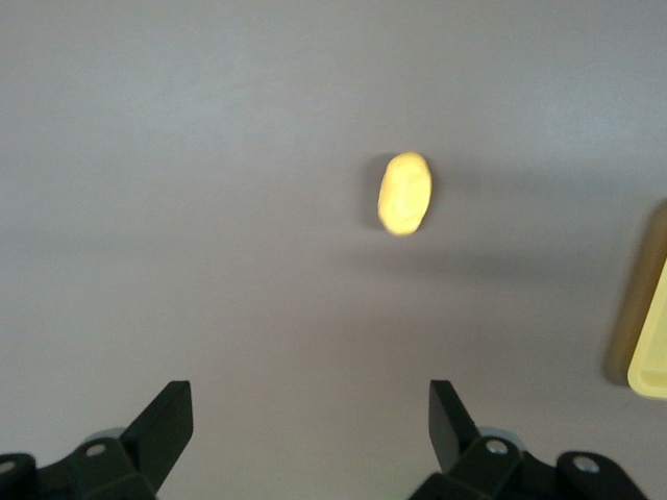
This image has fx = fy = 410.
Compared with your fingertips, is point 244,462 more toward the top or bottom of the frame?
bottom

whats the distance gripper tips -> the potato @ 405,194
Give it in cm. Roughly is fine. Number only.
30

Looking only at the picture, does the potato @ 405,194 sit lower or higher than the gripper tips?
higher

